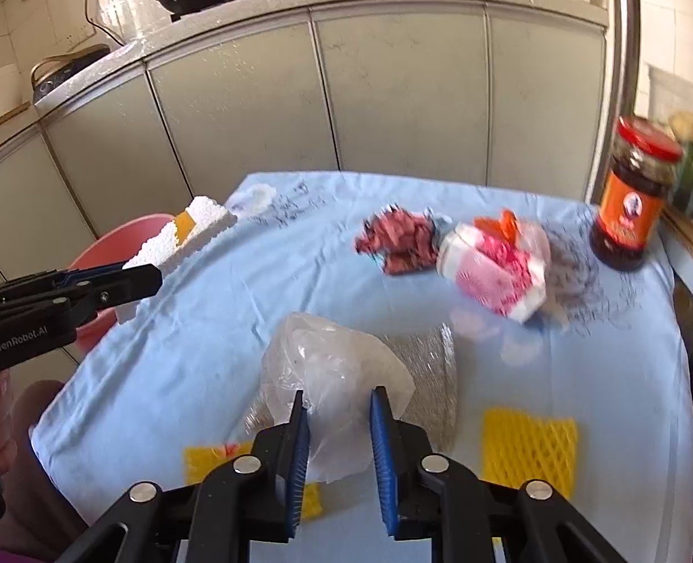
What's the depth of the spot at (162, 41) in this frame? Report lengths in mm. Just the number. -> 550
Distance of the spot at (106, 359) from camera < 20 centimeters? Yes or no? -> no
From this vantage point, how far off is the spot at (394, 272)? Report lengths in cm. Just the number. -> 29.0
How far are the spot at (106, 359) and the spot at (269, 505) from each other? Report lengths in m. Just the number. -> 0.276
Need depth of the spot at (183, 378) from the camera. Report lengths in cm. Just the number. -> 23.9
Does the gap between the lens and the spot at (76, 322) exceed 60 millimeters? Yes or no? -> yes
